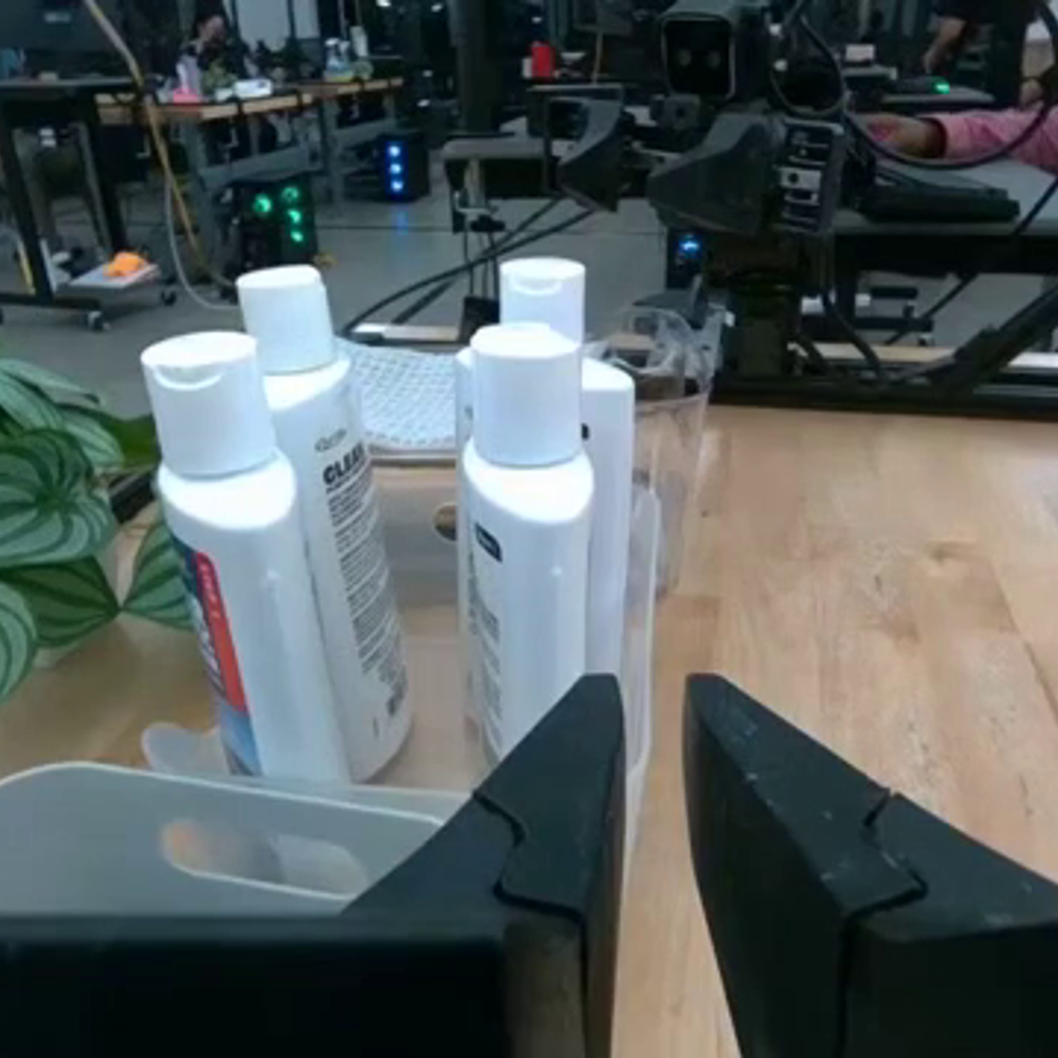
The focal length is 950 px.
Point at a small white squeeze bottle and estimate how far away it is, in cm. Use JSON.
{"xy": [527, 480], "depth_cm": 24.5}
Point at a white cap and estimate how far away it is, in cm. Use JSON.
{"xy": [201, 365], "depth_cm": 22.0}
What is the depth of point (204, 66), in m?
4.897
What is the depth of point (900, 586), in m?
0.486
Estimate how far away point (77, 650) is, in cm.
44.4
